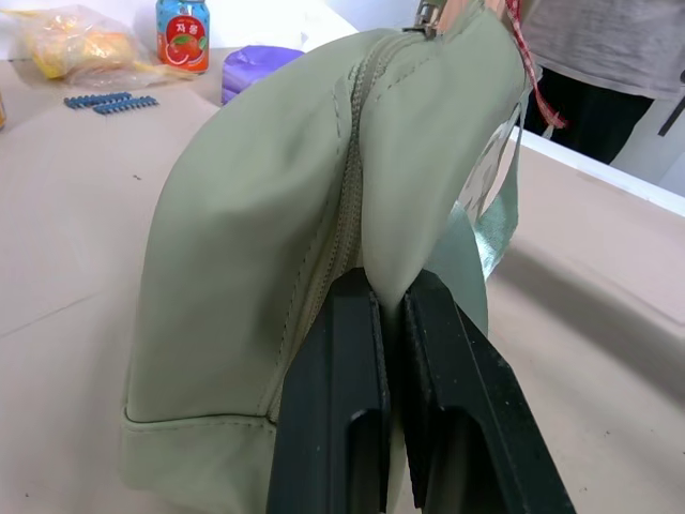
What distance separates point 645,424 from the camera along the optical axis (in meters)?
0.249

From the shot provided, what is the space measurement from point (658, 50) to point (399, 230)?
126.5 cm

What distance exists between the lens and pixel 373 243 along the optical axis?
0.270ft

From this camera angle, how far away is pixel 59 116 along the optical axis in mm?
389

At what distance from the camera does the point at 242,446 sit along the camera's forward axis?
0.354 ft

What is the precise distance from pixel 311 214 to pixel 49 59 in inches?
18.75

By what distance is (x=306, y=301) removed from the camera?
10.1 centimetres

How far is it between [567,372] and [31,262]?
33.7 centimetres

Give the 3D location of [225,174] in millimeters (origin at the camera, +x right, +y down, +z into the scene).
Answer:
(-26, -18, 94)

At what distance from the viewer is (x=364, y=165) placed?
0.088 meters

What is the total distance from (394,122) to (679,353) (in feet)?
1.139

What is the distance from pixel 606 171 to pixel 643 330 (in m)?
0.426

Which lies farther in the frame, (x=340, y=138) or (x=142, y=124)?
(x=142, y=124)

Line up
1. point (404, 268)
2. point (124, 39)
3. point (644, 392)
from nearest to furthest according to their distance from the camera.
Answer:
point (404, 268), point (644, 392), point (124, 39)

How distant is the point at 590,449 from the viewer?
22.6 cm

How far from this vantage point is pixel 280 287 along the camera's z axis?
0.330 feet

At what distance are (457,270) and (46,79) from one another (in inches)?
20.25

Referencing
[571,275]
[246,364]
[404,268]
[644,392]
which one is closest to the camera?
[404,268]

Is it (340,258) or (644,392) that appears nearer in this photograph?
(340,258)

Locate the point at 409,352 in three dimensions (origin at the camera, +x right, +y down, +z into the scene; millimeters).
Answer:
(11, 16, 69)

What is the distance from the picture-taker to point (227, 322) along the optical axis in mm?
100

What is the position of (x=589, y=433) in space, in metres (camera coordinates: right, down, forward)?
(0.139, 0.100, 0.234)

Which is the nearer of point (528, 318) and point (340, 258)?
point (340, 258)
